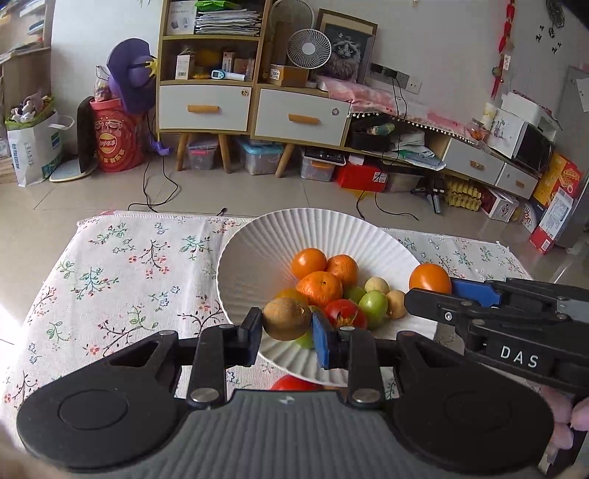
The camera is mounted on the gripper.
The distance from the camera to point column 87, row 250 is 267mm.
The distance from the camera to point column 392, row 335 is 222mm.
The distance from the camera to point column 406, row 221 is 1099mm.
